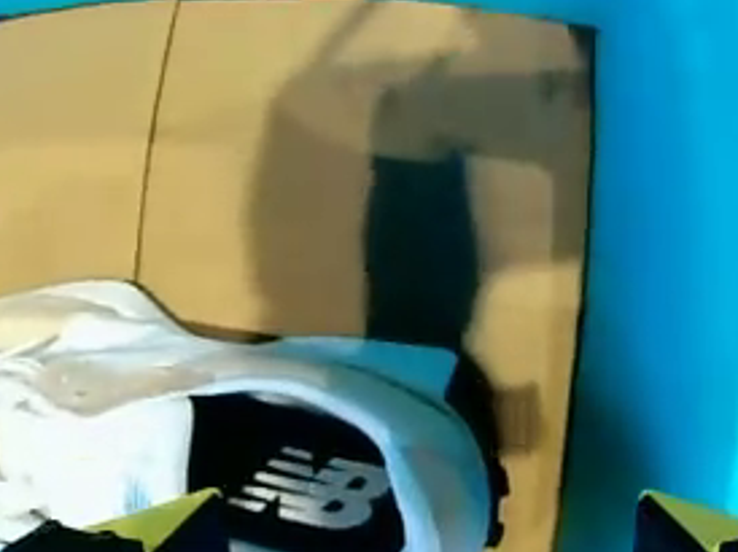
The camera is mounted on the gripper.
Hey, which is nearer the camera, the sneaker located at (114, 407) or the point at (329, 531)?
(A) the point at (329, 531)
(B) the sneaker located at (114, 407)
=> (B)
